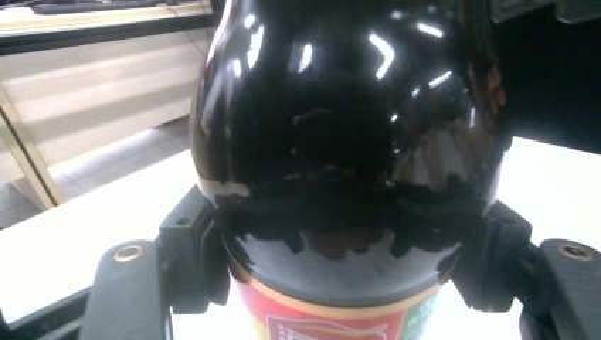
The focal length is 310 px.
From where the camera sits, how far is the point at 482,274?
7.7cm

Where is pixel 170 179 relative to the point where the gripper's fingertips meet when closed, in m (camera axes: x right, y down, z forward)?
(-0.161, 0.005, 0.245)

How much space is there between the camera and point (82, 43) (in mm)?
799

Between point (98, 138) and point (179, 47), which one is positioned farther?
point (179, 47)

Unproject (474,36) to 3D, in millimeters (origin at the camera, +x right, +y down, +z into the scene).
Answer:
(28, -21, 49)

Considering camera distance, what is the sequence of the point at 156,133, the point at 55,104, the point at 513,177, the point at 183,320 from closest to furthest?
the point at 183,320 → the point at 513,177 → the point at 55,104 → the point at 156,133

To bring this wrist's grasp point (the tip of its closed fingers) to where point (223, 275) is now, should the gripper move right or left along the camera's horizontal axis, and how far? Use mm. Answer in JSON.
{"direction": "left", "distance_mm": 33}

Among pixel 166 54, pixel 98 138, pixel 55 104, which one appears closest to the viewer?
pixel 55 104

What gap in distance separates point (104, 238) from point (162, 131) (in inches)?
72.40

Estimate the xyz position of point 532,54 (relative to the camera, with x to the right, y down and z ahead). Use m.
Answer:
(0.318, -0.157, 0.414)

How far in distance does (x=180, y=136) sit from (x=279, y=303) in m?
1.948

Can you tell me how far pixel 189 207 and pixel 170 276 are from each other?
0.019 metres

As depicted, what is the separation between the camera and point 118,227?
0.861 feet

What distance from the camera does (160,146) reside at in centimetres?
176.5

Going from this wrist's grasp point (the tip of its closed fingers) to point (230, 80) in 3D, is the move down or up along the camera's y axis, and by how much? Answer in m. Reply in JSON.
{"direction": "up", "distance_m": 0.022}

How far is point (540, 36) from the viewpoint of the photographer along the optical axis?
15.77 inches

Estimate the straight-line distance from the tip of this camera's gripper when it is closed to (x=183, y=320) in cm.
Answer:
14.4

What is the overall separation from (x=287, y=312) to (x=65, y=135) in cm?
141.4

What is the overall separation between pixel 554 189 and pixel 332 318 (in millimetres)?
338

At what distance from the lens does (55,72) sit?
107.3 cm

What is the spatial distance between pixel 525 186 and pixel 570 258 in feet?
0.972

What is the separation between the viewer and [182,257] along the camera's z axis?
0.075 metres

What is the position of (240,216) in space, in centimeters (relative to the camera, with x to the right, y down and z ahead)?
(-1.2, 0.9, 6.0)

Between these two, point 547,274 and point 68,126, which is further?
point 68,126

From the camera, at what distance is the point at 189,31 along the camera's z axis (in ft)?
4.720

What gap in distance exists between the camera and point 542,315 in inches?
2.52

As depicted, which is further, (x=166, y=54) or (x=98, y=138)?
(x=166, y=54)
